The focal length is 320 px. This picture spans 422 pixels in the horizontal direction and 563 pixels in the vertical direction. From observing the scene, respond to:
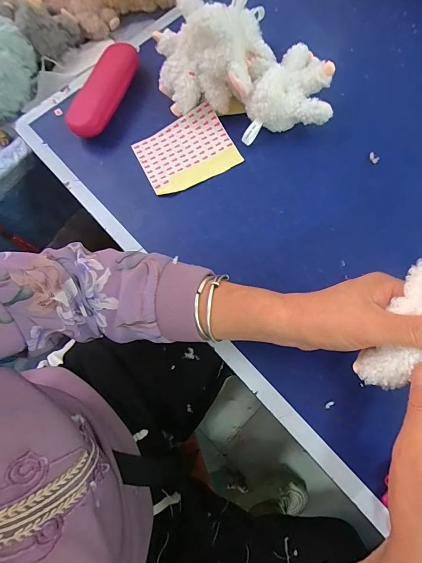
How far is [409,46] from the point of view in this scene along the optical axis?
43.8 centimetres

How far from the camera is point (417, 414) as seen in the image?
0.657ft

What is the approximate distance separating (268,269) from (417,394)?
0.20m

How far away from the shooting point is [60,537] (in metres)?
0.23

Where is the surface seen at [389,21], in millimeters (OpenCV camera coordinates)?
(258, -371, 453)

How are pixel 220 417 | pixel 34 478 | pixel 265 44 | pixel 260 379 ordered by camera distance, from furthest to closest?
pixel 220 417, pixel 265 44, pixel 260 379, pixel 34 478

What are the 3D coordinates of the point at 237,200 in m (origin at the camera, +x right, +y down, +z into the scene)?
(0.035, -0.099, 0.399)

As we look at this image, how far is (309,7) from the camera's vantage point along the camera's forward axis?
48.0 cm

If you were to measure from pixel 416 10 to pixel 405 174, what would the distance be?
0.880ft

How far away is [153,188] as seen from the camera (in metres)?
0.42

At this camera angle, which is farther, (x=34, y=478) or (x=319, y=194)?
(x=319, y=194)

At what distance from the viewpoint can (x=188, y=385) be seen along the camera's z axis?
0.47 m

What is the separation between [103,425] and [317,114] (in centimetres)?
45.6

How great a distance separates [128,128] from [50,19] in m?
0.23

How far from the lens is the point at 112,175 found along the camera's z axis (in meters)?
0.44

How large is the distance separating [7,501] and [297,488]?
2.253 ft

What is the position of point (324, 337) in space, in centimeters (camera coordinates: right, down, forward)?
(9.1, 4.5, 24.2)

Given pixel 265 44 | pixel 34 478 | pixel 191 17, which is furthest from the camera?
pixel 265 44

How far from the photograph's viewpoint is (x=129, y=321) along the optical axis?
316 millimetres

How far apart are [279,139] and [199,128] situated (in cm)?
10.8

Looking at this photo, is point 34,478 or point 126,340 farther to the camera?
point 126,340

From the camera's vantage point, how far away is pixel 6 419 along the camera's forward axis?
0.24 m

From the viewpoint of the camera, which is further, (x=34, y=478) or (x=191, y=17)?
(x=191, y=17)
